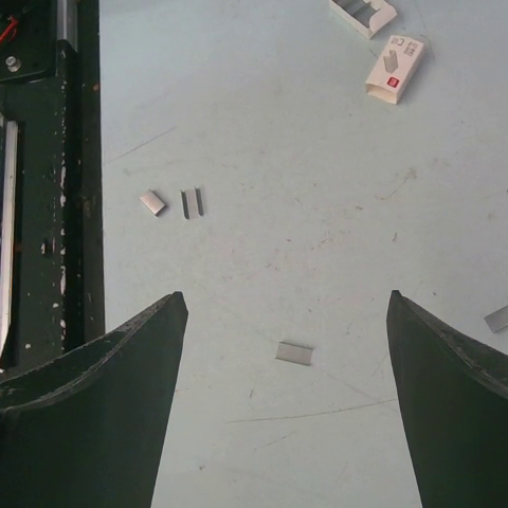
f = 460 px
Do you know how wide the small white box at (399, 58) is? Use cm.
about 3.2 cm
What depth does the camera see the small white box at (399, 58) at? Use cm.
about 38.5 cm
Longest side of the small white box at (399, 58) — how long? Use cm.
about 5.7 cm
